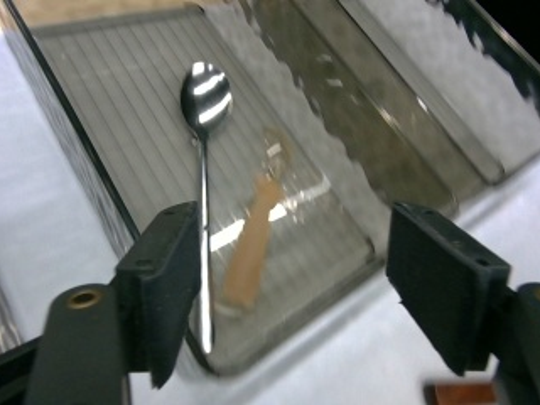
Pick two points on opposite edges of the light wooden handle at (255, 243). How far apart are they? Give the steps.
Actual size ≈ 2.0 cm
Opposite edges: (236, 238), (267, 246)
Size in the image = √((267 − 236)² + (246 − 238)²) = 32 px
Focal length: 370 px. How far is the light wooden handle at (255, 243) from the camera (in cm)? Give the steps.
Depth = focal length × actual size ÷ size in the image = 370 × 2.0 ÷ 32 = 23.1 cm
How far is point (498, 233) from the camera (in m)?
0.30
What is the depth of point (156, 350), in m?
0.07
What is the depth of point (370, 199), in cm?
27.4
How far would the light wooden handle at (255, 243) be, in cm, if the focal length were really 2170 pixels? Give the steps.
Depth = focal length × actual size ÷ size in the image = 2170 × 2.0 ÷ 32 = 135.6 cm
